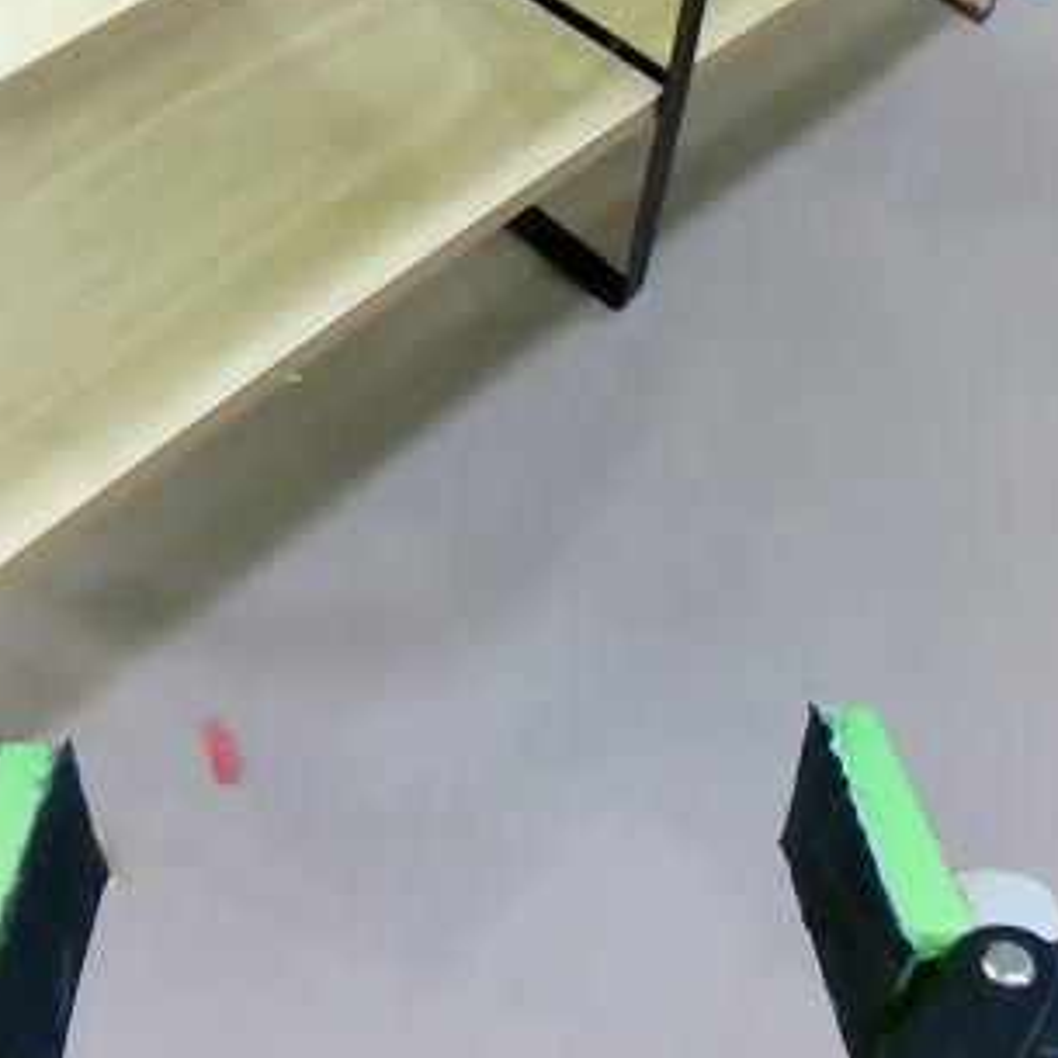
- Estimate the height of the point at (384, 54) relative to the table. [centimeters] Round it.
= 16
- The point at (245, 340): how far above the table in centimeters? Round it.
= 16
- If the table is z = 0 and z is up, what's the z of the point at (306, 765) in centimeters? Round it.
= 0
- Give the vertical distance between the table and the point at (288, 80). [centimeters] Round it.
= 16
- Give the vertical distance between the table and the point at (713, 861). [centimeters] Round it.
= 0
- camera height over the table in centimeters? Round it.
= 54
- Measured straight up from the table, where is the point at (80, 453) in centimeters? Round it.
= 16
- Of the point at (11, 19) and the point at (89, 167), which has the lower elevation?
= point at (89, 167)
